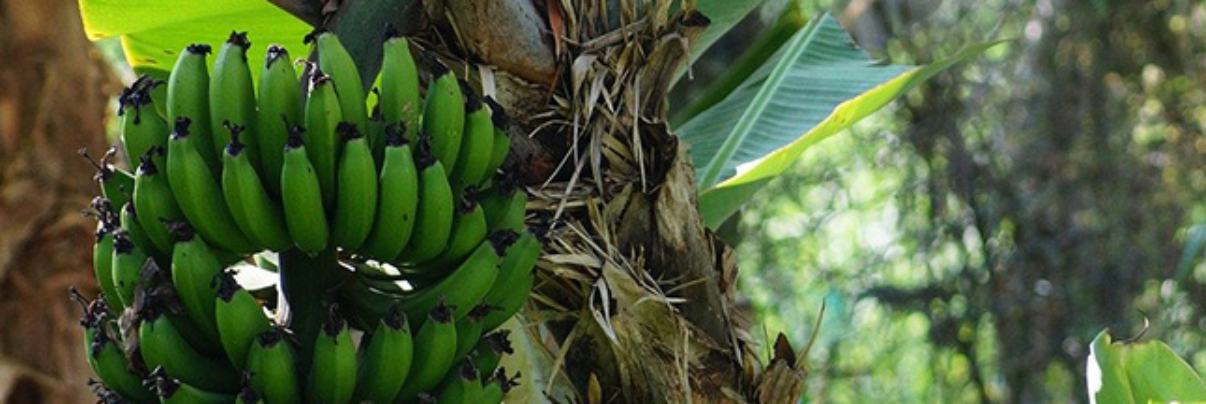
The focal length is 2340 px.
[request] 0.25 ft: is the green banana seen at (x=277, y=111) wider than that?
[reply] No
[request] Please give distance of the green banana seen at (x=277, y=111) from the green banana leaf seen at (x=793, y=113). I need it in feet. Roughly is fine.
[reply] 4 ft
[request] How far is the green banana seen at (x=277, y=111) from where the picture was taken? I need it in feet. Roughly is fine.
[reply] 6 ft
